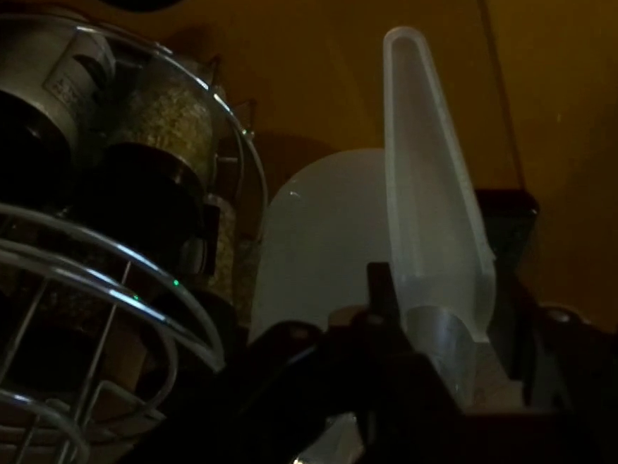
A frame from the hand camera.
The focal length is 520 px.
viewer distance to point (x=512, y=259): 32 cm.
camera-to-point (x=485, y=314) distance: 16 cm.
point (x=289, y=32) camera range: 25 cm.
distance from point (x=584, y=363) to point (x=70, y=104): 19 cm.
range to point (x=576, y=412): 9 cm.
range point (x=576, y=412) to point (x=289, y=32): 22 cm.
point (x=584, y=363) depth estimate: 10 cm.
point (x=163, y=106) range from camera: 21 cm.
